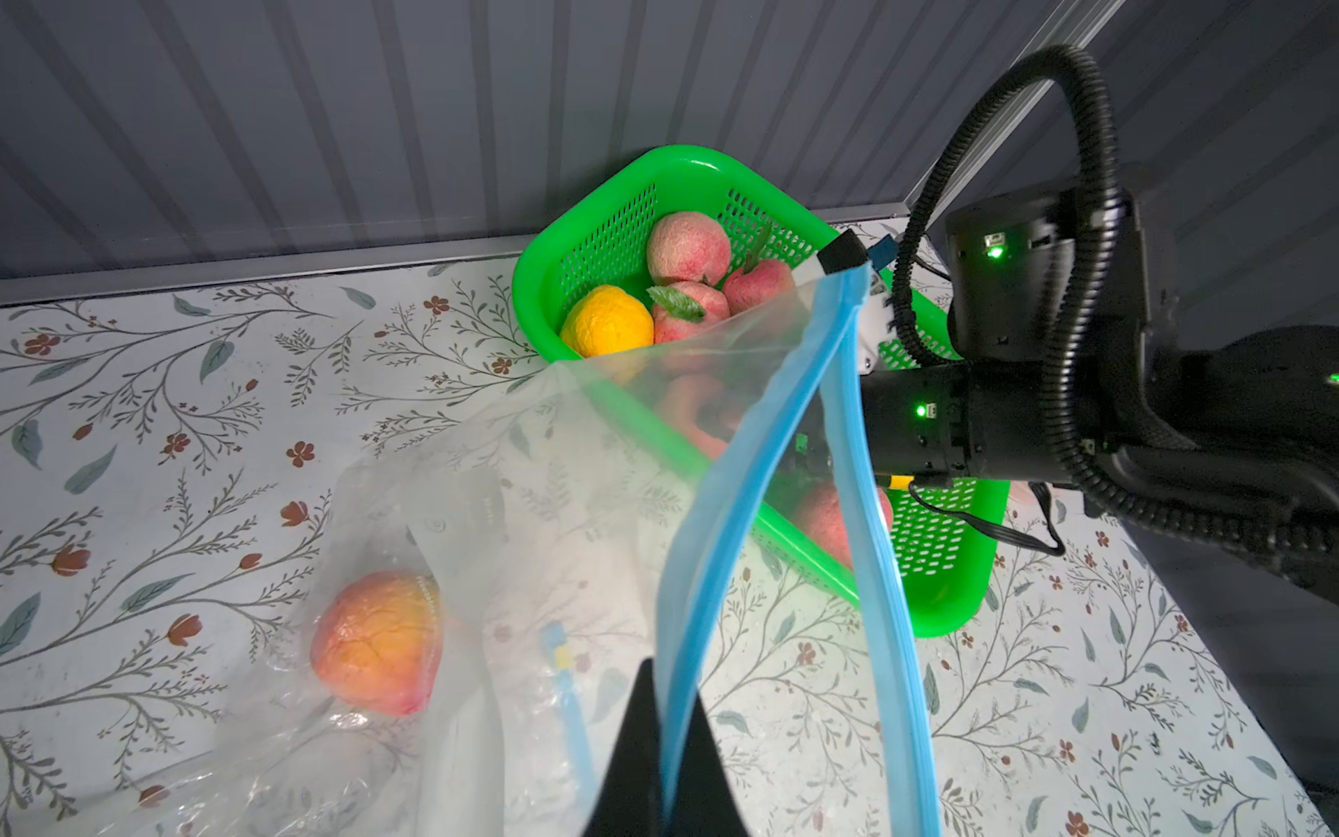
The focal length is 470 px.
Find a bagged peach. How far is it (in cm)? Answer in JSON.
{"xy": [376, 640], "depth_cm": 25.6}
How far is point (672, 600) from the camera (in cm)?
8.7
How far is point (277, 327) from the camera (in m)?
0.35
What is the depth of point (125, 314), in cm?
32.9
